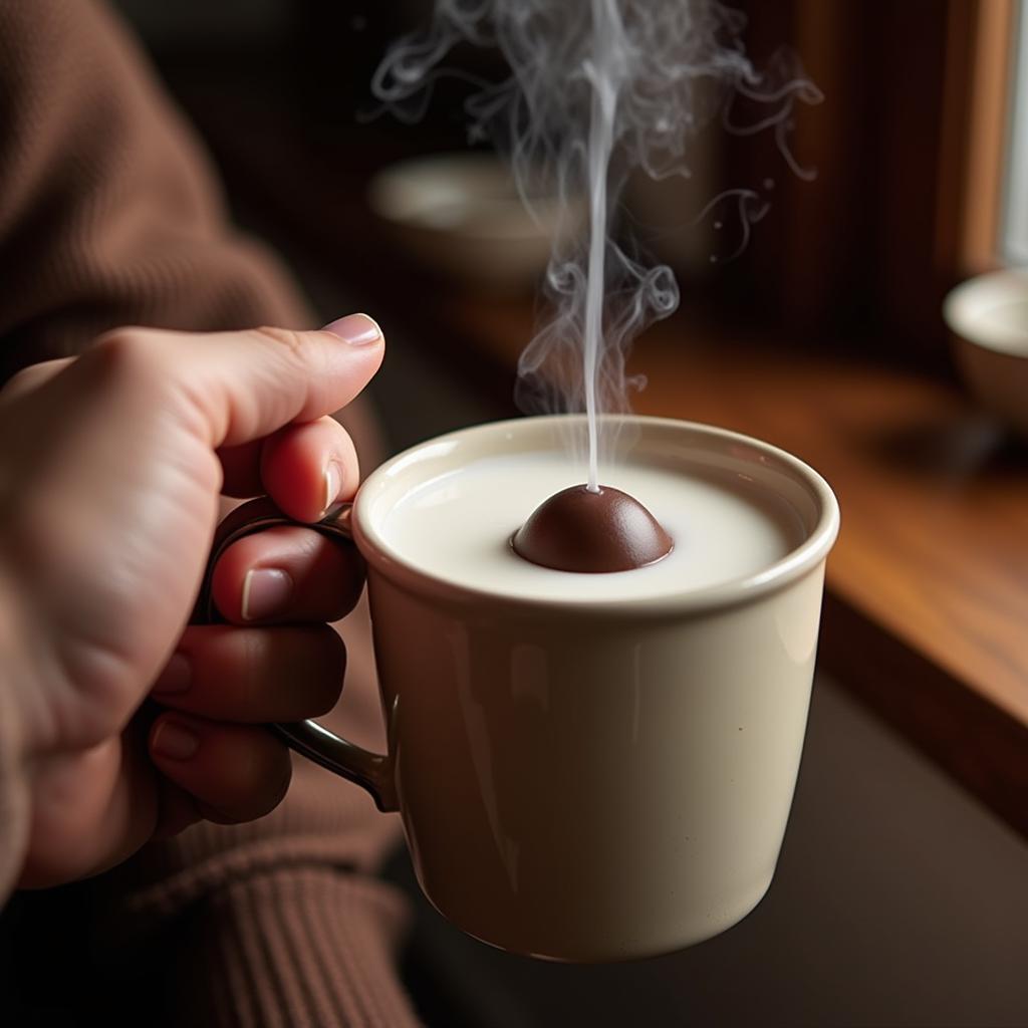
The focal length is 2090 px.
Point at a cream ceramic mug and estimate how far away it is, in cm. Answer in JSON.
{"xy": [585, 716], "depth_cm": 34.9}
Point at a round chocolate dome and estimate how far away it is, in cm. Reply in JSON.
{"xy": [591, 532], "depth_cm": 36.6}
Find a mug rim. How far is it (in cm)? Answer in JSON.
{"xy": [611, 603], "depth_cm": 33.9}
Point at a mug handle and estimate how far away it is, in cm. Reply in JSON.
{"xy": [301, 731], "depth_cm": 41.2}
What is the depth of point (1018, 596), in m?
0.51
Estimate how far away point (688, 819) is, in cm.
35.9
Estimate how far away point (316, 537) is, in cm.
40.1
